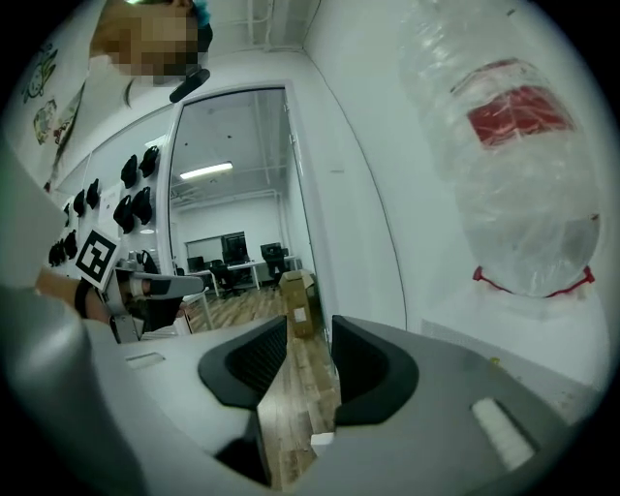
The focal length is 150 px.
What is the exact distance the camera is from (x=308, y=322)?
4.947 feet

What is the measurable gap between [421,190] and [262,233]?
161.43 inches

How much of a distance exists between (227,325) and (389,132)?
2.717 metres

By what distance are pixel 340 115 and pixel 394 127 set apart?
0.499m

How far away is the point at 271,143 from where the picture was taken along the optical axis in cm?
285.5

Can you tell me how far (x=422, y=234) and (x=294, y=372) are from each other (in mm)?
1306

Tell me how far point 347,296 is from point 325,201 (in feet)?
1.911

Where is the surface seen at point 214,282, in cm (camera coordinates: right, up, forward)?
(-253.3, -99.1, 341.5)

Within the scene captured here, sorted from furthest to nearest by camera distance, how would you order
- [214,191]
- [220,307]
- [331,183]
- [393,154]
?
1. [214,191]
2. [220,307]
3. [331,183]
4. [393,154]

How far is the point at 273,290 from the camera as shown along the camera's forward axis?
361.3 cm

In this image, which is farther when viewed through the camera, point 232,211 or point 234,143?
point 232,211

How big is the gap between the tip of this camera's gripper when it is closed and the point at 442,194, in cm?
50.7

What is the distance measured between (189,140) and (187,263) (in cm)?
334.5

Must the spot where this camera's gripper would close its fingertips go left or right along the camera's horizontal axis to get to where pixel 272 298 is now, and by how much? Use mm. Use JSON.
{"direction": "left", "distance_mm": 786}

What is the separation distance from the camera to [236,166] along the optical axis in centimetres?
332.0

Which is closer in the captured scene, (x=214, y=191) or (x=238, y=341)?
(x=238, y=341)

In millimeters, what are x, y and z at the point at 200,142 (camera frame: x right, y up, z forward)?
(-2382, 2218, 2325)

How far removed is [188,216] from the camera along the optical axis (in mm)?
3668

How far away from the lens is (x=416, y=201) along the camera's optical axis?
17.28 inches

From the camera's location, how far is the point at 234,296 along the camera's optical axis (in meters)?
3.338

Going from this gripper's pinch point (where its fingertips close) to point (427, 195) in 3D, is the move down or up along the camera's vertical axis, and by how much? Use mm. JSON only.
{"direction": "up", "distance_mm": 216}

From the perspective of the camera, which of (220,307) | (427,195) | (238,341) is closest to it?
(238,341)

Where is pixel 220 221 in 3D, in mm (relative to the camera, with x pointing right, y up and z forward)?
(-2625, 698, 3860)

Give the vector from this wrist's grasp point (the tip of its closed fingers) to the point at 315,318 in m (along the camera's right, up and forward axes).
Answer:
(0.080, -0.952, 1.774)

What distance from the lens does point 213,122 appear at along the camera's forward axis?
2007mm

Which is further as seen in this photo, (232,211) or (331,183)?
(232,211)

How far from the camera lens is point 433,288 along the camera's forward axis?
1.352 ft
